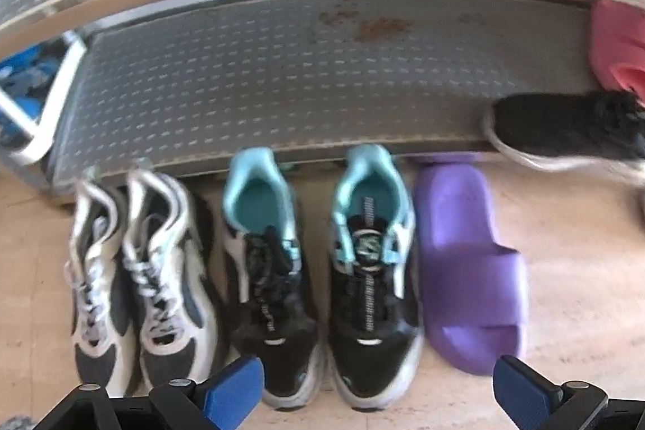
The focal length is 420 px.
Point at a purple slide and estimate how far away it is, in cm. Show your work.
Pixel: (474, 293)
Edges: (419, 272), (525, 265)
Size in the image = sqrt((525 - 419)^2 + (272 - 265)^2) = 106 px
Real size ≈ 10.9 cm
Distance = focal length * real size / size in the image = 420 * 10.9 / 106 = 43.2 cm
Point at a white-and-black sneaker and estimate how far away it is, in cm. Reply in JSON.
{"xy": [165, 240], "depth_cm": 36.3}
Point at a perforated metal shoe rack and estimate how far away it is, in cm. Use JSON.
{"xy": [306, 35], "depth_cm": 48.0}
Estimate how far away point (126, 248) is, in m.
0.35
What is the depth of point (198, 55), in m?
0.47
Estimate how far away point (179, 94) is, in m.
0.45
